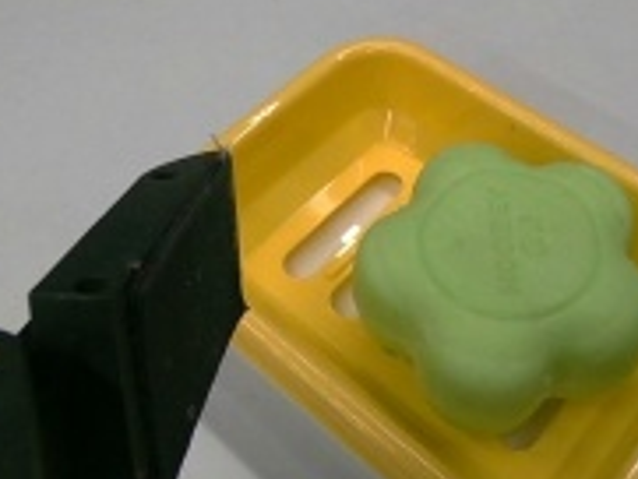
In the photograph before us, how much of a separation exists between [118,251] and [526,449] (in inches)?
4.82

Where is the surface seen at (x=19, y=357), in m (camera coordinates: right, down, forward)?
(-0.025, 0.010, 0.070)

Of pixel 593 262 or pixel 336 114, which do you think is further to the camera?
pixel 336 114

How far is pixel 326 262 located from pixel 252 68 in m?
0.090

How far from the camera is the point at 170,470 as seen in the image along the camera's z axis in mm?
81

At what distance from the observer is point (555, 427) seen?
17.2 centimetres

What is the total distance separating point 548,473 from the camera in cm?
16.8

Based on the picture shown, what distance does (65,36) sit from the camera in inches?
11.19

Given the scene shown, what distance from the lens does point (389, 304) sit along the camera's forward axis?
6.36 inches

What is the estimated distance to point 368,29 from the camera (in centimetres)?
26.7

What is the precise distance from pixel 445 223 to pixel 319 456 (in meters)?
0.065

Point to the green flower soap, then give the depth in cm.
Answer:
[505, 280], 15.3 cm

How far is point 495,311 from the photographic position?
150 millimetres

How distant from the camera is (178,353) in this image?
0.082 m

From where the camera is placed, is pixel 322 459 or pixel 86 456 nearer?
pixel 86 456

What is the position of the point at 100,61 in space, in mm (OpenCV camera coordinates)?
(-76, -63, 275)

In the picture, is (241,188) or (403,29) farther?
(403,29)

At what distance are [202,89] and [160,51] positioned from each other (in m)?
0.027
